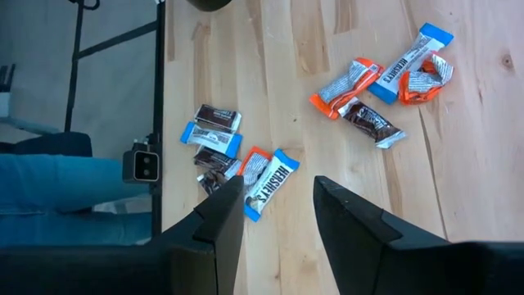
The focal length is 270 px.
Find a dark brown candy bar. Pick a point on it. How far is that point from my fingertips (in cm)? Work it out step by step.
Where the fingertips would meet: pixel (285, 191), depth ≈ 10.9 cm
Dark brown candy bar: pixel (357, 113), depth ≈ 29.9 cm
Ahead = object depth - fingertip depth = 29.9 - 10.9 = 19.0 cm
Right of the fingertips ≈ 9.9 cm
Down from the fingertips ≈ -5.5 cm
Distance = sqrt(ahead^2 + right^2 + down^2) = sqrt(19.0^2 + 9.9^2 + (-5.5)^2) = 22.1 cm
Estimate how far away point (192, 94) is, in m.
0.42
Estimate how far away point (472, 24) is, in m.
0.28
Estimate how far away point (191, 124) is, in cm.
40.3
